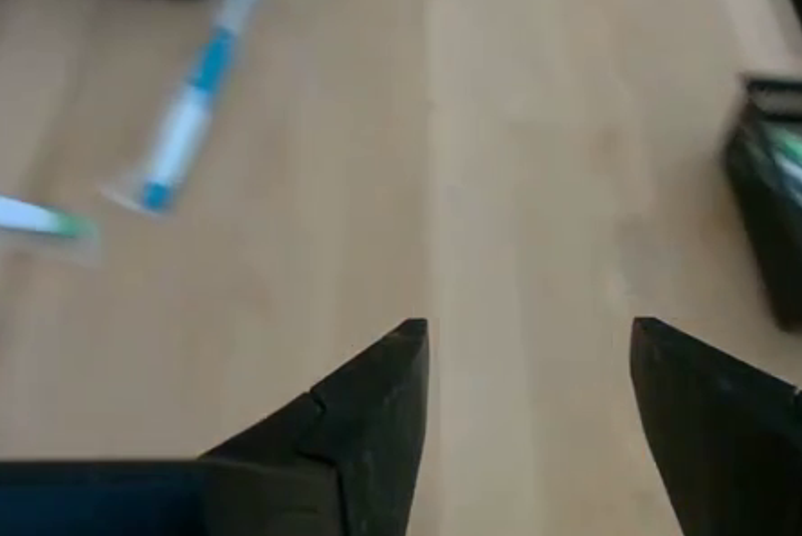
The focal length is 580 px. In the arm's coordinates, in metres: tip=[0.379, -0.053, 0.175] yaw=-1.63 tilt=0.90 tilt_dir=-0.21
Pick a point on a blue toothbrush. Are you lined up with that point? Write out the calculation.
Blue toothbrush: at (190, 94)
Where the gripper would land, going straight down: (425, 479)
Gap right in the picture ≈ -0.141 m
Gap up in the picture ≈ 0.191 m
Picture right, in the arm's axes = (cos(yaw), sin(yaw)) = (cos(-1.63), sin(-1.63)) = (-0.059, -0.998)
Picture up, in the arm's axes = (-sin(yaw), cos(yaw)) = (0.998, -0.059)
Move = gap right × picture right + gap up × picture up = -0.141 × (-0.059, -0.998) + 0.191 × (0.998, -0.059) = (0.199, 0.129) m
New position = tip + move = (0.379, -0.053) + (0.199, 0.129) = (0.578, 0.076) m
Distance to move = √(0.199² + 0.129²) = 0.237 m
Lined up (within 0.02 m)? 0.237 ≥ 0.02, so no
